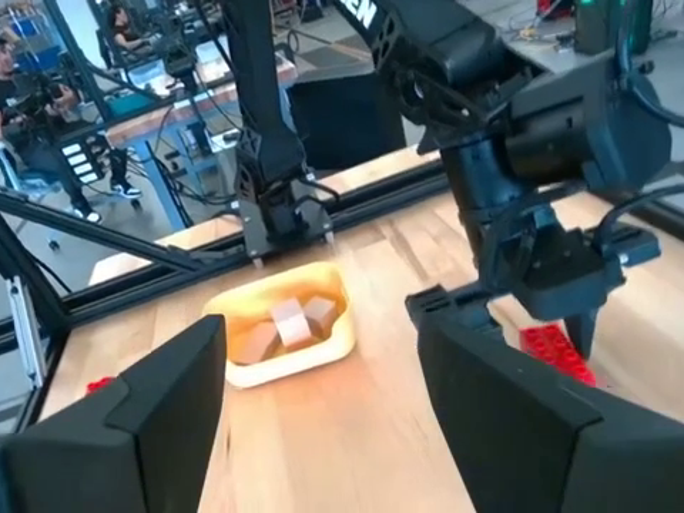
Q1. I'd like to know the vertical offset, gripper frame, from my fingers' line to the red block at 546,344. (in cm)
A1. Down 14.7 cm.

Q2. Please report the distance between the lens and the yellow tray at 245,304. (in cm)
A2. About 51.4 cm.

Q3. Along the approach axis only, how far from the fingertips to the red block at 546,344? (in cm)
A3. About 23.2 cm.

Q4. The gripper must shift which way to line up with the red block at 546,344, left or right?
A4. Right.

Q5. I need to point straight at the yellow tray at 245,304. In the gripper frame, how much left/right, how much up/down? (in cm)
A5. Left 5.5 cm, then down 17.8 cm.

